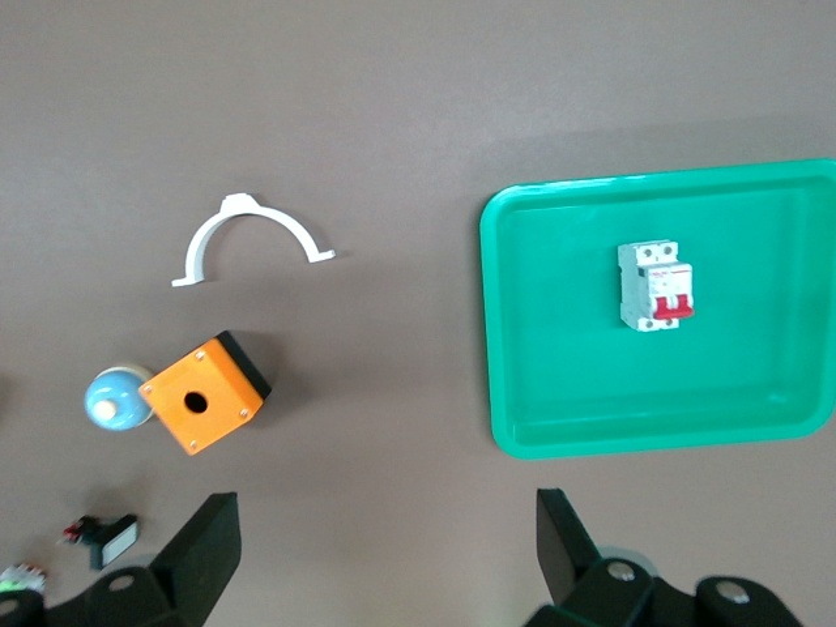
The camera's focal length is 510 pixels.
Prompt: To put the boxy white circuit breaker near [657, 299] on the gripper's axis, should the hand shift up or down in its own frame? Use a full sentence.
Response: For pointing at the boxy white circuit breaker near [657, 299], the required vertical shift in the tool frame is up.

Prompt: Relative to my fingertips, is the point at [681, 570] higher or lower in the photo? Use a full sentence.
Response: In the photo, the point at [681, 570] appears lower than the fingertips.

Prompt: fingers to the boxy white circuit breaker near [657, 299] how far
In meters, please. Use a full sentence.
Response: The boxy white circuit breaker near [657, 299] lies roughly 0.336 meters from the fingertips.

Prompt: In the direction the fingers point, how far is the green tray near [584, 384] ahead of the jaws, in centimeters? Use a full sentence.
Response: Counting only the direction the gripper points, the green tray near [584, 384] is ahead of the jaw tips by 33.7 centimeters.

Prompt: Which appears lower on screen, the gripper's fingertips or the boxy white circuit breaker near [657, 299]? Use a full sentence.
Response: In the frame, the gripper's fingertips appear lower than the boxy white circuit breaker near [657, 299].

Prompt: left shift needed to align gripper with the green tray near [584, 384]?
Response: no

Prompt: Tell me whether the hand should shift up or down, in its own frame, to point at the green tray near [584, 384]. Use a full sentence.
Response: To aim directly at the green tray near [584, 384], the end effector must shift, in its own frame, down.

